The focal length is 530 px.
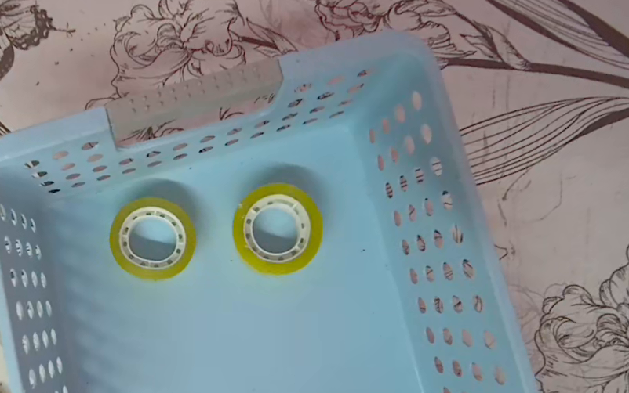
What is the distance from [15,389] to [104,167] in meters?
0.117

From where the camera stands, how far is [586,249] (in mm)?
367

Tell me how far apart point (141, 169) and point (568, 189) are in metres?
0.245

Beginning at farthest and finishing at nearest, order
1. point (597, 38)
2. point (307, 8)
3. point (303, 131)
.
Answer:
1. point (597, 38)
2. point (307, 8)
3. point (303, 131)

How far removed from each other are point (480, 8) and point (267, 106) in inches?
6.38

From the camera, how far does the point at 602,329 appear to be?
360 millimetres

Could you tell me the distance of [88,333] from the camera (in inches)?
10.98

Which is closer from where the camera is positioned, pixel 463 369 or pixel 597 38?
pixel 463 369

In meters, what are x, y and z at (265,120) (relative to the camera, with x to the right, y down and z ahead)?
(-0.028, -0.036, 0.287)

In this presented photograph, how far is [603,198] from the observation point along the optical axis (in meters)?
0.375

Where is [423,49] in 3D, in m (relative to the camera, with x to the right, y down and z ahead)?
(0.041, -0.058, 0.267)

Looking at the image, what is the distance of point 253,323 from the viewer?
1.002ft

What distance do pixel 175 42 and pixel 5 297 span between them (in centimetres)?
18.7

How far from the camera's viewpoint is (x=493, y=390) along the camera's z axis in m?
0.270

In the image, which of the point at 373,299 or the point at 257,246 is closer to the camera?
the point at 257,246

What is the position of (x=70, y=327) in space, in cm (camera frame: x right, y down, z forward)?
(-13.8, 7.0, 27.7)

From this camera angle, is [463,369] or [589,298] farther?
[589,298]

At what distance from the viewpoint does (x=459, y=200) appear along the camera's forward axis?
0.264m

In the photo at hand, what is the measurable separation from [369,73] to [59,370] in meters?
0.208

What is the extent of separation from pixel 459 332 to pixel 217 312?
0.393ft

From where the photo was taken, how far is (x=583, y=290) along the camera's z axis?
0.362 metres

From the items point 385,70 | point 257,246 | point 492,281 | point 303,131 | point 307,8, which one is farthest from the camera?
point 307,8

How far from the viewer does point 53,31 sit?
308 millimetres
